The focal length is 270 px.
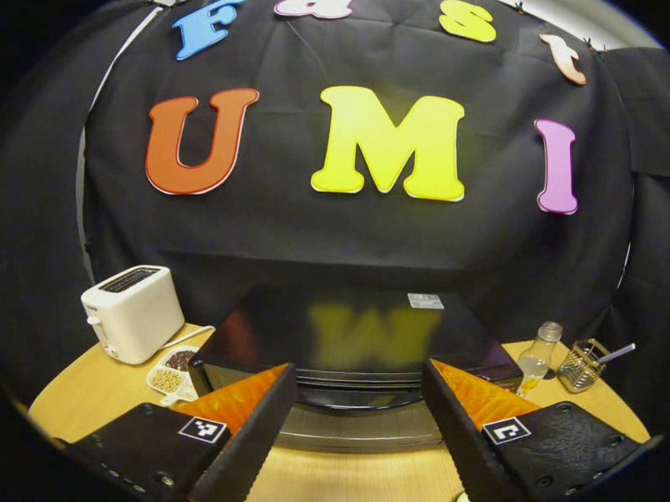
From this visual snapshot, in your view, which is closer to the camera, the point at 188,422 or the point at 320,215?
the point at 188,422

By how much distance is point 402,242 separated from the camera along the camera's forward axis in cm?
54.5

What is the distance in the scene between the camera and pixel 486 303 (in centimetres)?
56.3

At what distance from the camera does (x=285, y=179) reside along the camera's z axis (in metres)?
0.533

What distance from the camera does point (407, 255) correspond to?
0.549 m

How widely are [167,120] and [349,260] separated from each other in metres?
0.625

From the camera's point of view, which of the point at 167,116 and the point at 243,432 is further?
the point at 167,116

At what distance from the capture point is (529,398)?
0.979 ft

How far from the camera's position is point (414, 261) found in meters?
0.551

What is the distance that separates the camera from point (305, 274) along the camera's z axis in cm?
56.7

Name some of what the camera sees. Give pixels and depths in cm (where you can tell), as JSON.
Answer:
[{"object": "wire holder", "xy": [582, 363]}, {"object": "small bottle", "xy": [538, 355], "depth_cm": 25.6}, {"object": "electric oven", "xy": [351, 349], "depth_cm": 23.0}, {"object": "white toaster", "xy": [132, 311]}, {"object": "wooden table", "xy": [334, 490]}]

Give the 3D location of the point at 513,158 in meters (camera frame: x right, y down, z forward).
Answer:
(0.414, -0.253, 0.489)

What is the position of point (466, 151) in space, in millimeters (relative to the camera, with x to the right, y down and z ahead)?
(284, -254, 498)

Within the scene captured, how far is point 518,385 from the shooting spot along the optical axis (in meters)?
0.173

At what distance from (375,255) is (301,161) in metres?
0.274

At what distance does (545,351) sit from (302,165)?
57.1 centimetres

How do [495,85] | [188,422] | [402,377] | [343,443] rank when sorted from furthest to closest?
[495,85], [343,443], [402,377], [188,422]

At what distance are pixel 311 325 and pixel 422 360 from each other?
12.3 centimetres
